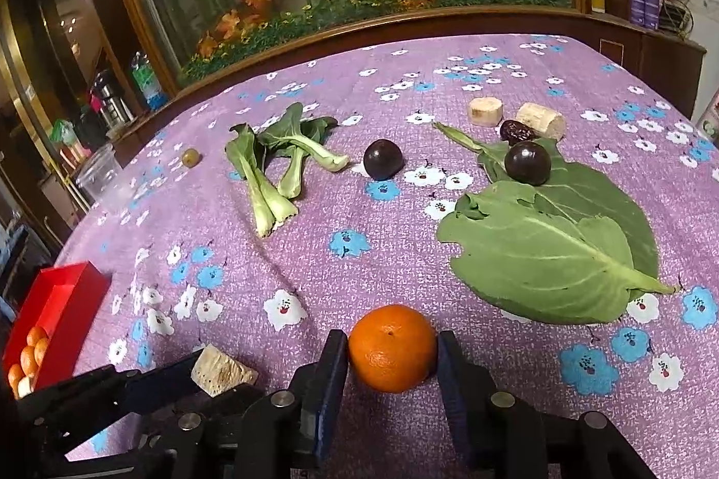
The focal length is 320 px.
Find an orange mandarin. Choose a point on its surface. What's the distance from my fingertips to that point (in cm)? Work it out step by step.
Where the fingertips would meet: at (391, 343), depth ≈ 12.9 cm
Orange mandarin: at (392, 347), depth ≈ 10.7 cm
Forward = object depth − fingertip depth = 10.7 − 12.9 = -2.2 cm
Right of the fingertips ≈ 0.0 cm
Down from the fingertips ≈ -0.5 cm
Distance = √(forward² + right² + down²) = √((-2.2)² + 0.0² + (-0.5)²) = 2.3 cm
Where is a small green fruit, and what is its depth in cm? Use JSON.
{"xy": [190, 158], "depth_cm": 32.1}
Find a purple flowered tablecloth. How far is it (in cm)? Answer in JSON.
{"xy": [573, 450], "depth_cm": 6.0}
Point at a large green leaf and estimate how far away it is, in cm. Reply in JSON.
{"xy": [548, 252], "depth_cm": 13.7}
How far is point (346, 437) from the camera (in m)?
0.111
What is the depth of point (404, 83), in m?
0.335
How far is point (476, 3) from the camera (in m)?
0.870
